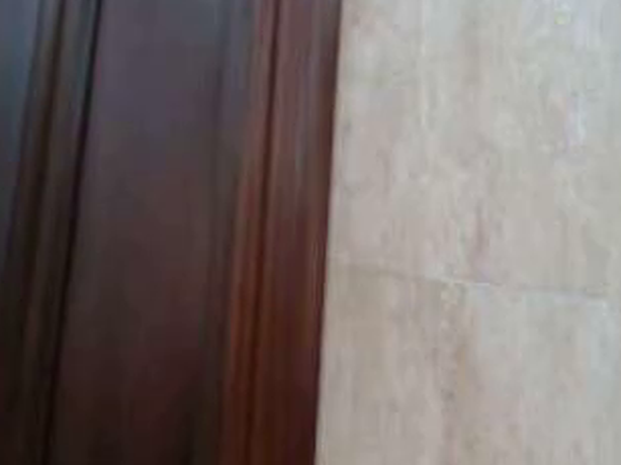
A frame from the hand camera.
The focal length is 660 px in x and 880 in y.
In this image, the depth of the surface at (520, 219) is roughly 451 millimeters.
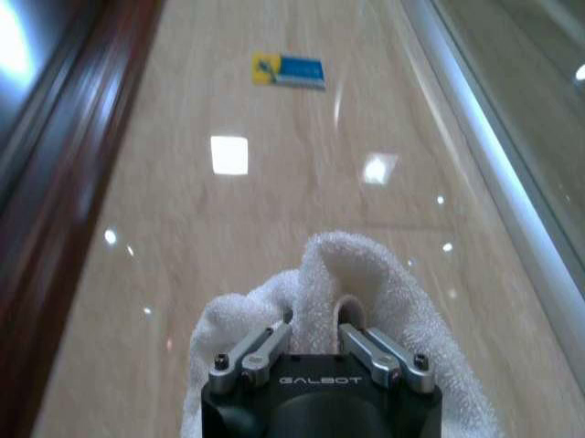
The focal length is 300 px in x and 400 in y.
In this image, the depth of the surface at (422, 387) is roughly 124 millimeters.
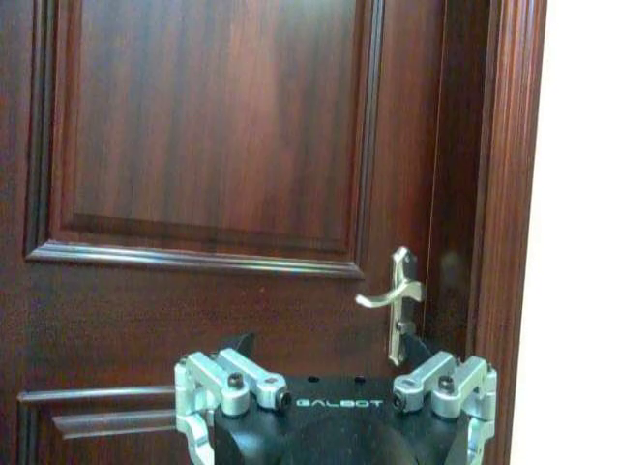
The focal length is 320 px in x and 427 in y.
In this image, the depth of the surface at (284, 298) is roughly 469 millimeters.
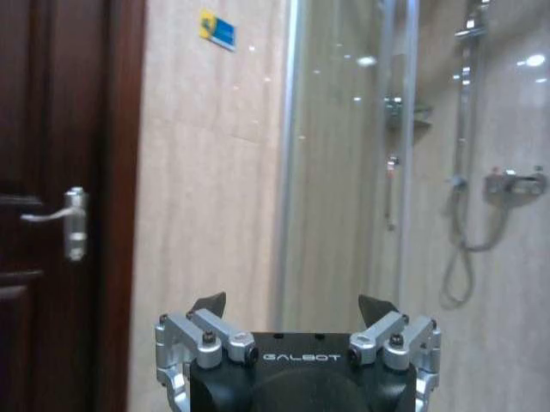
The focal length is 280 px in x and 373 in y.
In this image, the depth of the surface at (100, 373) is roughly 715 millimeters.
